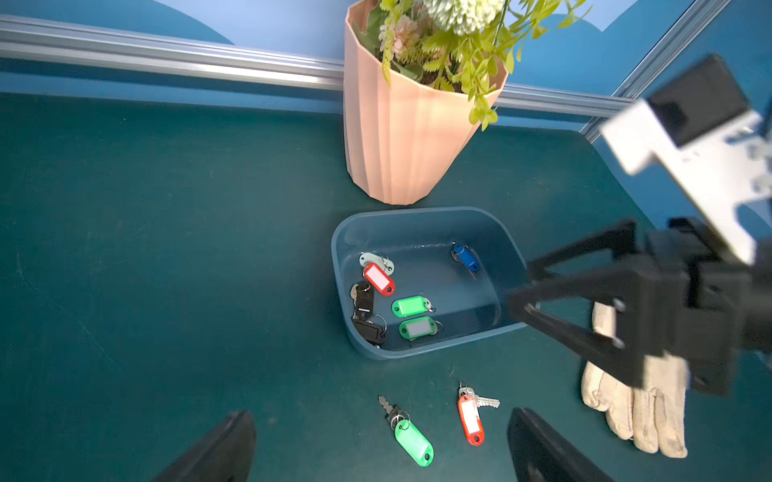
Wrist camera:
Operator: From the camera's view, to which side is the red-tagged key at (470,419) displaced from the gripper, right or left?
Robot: right
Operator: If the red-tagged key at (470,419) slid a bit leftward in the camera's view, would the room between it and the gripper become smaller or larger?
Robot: smaller
